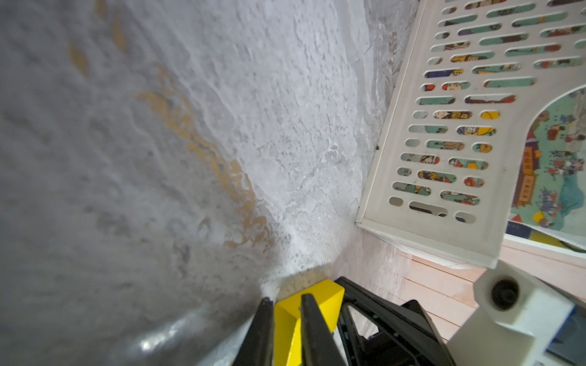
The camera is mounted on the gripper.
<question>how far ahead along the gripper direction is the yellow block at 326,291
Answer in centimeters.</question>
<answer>3.0 centimeters</answer>
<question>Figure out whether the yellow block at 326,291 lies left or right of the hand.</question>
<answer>right</answer>
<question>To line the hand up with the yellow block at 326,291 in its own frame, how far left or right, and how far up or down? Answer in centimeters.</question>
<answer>2.6 centimeters to the right, then 3.1 centimeters down</answer>
